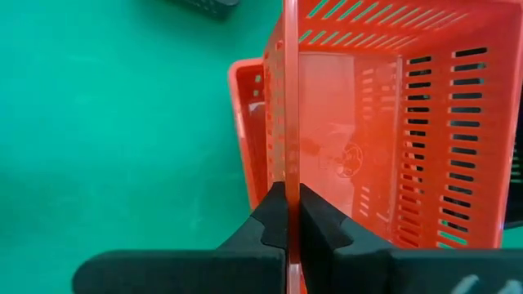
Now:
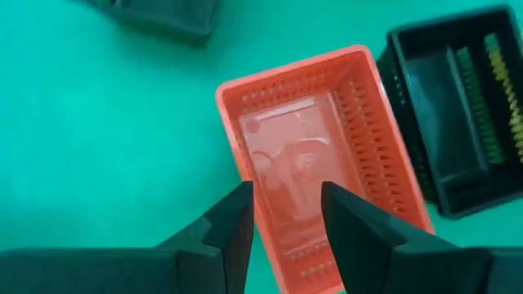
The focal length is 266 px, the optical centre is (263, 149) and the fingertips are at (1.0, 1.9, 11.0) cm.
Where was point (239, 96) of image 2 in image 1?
[252, 77]
